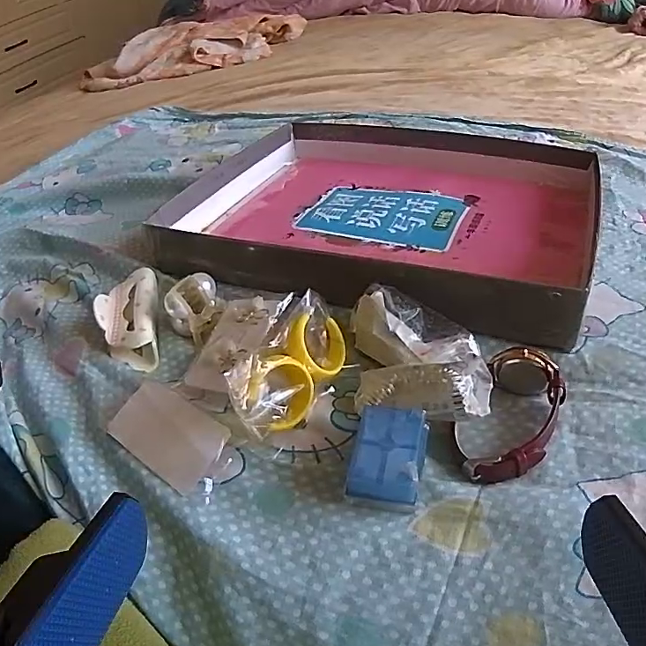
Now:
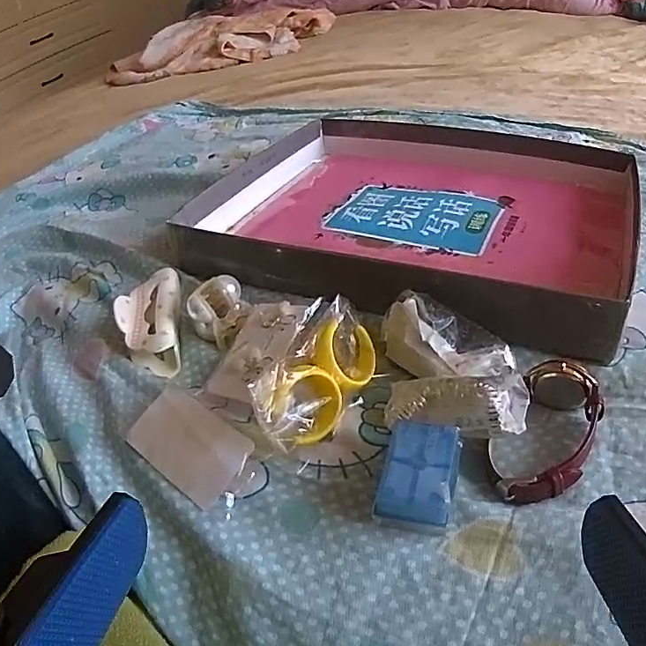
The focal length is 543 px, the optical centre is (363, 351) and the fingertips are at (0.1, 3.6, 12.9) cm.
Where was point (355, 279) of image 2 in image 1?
[325, 275]
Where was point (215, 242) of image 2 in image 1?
[191, 242]
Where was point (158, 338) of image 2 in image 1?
[136, 335]
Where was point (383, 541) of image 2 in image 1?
[355, 520]
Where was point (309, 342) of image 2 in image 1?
[282, 334]
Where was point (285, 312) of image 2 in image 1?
[258, 307]
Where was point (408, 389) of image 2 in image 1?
[376, 378]
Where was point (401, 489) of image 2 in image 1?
[371, 470]
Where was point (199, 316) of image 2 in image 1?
[176, 313]
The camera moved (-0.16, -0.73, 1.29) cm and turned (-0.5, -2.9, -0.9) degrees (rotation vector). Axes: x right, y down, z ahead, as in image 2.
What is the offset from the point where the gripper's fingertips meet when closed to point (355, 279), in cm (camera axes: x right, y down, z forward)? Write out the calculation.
Same point in image 1: (325, 275)
Lens distortion: small
Corrected for the turn = (325, 275) rotated by (0.5, 2.9, 0.9) degrees = (354, 270)
Parallax in y = 270 − 279 = -9 px, too small to triangulate
Estimated depth ≈ 31.0 cm
Right of the camera = (x − centre x) × depth ÷ focal length = (355 − 363) × 31.0 ÷ 543 = -0.5 cm
Down from the camera = (y − centre y) × depth ÷ focal length = (279 − 351) × 31.0 ÷ 543 = -4.1 cm
From the fingertips = (right, down, depth) − fingertips = (-0.5, -4.1, 31.0) − (0.1, 3.6, 12.9) = (-0.6, -7.7, 18.1) cm
Is that point where the fingertips would close? no
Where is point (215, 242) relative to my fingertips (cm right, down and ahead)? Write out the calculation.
Same point in image 1: (191, 242)
Lens distortion: small
Corrected for the turn = (191, 242) rotated by (0.5, 2.9, 0.9) degrees = (222, 236)
Parallax in x = 222 − 215 = 7 px, too small to triangulate
Estimated depth ≈ 34.1 cm
Right of the camera ≈ -9.7 cm
Down from the camera ≈ -7.1 cm
From the fingertips = (right, down, depth) − fingertips = (-9.7, -7.1, 34.1) − (0.1, 3.6, 12.9) = (-9.8, -10.7, 21.2) cm
Is that point where the fingertips would close? no
